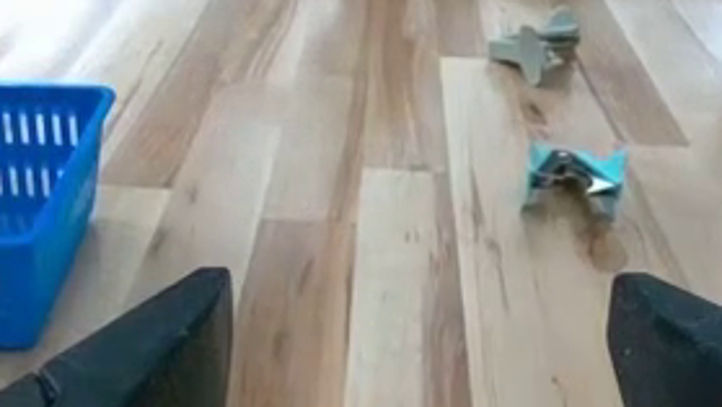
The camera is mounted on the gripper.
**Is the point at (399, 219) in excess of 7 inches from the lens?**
yep

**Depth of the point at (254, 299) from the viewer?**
approximately 13.4 inches

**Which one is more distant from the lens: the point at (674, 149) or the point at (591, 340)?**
the point at (674, 149)

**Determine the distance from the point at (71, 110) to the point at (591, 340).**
approximately 9.3 inches

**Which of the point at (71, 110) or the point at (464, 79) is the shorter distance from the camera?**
the point at (71, 110)

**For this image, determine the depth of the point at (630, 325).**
approximately 4.0 inches

